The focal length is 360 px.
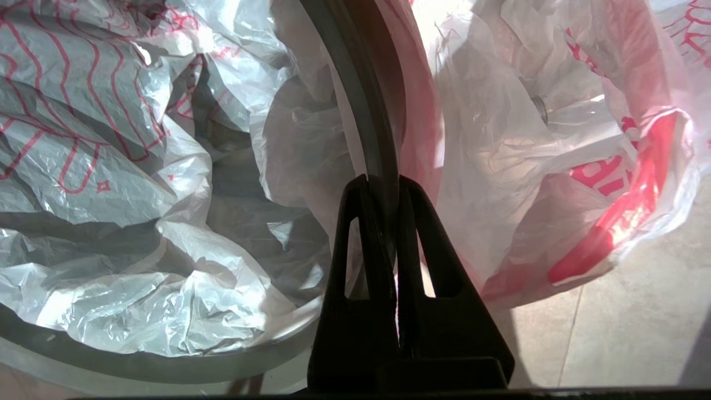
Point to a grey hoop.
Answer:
(355, 100)

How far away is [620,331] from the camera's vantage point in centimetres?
52.8

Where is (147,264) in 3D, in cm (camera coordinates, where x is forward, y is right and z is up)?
(20.4, -11.9, -3.6)

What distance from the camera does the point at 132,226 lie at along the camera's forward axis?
0.218m

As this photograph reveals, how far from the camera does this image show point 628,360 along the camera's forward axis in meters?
0.550

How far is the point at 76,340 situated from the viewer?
18.6 centimetres

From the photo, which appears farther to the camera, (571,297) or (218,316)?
(571,297)

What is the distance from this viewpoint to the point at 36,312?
0.587 ft

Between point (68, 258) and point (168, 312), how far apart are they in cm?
6.4

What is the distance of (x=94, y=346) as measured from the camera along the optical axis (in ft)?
0.609

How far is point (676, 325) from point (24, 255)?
0.736 m

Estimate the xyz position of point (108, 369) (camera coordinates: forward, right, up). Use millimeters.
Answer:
(185, -129, -87)

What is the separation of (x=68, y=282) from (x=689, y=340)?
74.8 centimetres

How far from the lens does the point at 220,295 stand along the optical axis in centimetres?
19.3

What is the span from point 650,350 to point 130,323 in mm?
685

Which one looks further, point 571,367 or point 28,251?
point 571,367

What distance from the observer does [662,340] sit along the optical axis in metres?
0.531
